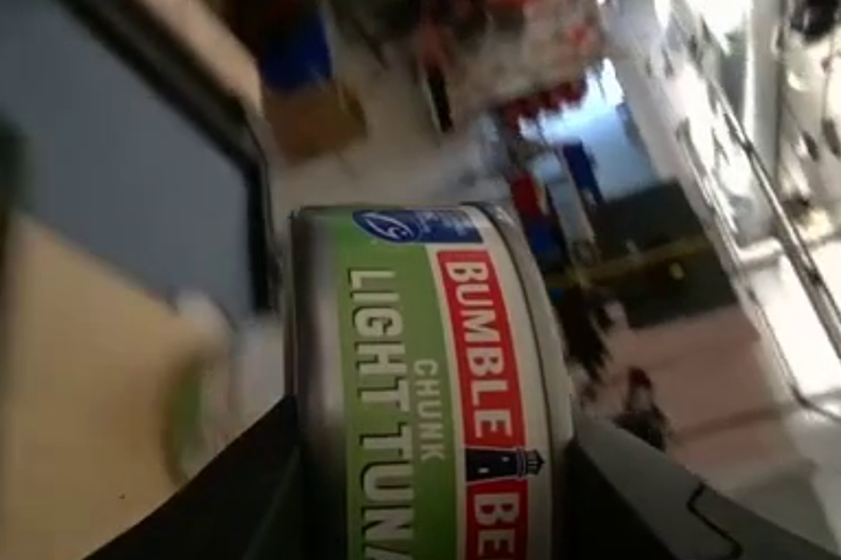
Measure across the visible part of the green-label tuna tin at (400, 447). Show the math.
Real size ≈ 3.1 cm
Opposite edges: (305, 447), (563, 447)
Size in the image = 563 − 305 = 258 px
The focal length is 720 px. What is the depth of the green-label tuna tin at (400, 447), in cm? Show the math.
Depth = focal length × real size / size in the image = 720 × 3.1 / 258 = 8.7 cm
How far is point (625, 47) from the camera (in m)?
4.45
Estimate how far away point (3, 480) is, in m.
0.18
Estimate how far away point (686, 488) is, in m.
0.07
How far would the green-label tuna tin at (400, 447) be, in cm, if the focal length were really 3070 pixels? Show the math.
Depth = focal length × real size / size in the image = 3070 × 3.1 / 258 = 36.9 cm
